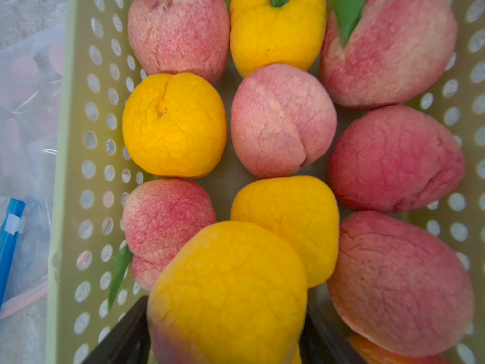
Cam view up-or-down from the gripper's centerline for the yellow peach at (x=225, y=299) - up
